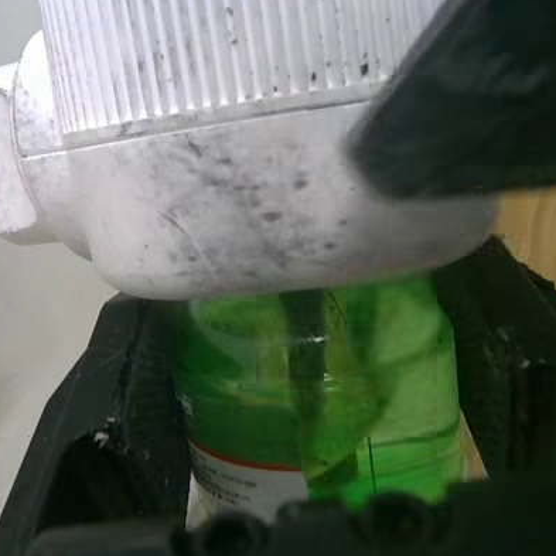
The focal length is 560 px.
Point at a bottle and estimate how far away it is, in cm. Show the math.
Pixel: (317, 392)
Edge pixels: (185, 415), (455, 386)
Span in pixels = sqrt((455 - 185)**2 + (415 - 386)**2) = 272 px
Real span ~ 3.7 cm
Distance = focal length * real span / span in pixels = 560 * 3.7 / 272 = 7.6 cm
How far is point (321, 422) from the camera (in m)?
0.072
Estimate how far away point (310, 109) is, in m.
0.055
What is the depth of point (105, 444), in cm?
6.2
